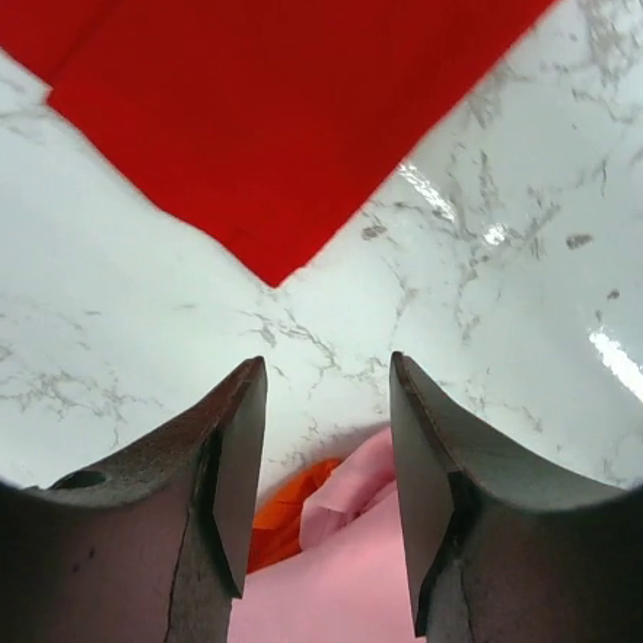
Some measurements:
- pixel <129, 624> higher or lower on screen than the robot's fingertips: lower
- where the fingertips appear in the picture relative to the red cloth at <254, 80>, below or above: below
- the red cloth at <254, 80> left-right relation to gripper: left
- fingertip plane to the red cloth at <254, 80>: 4 in
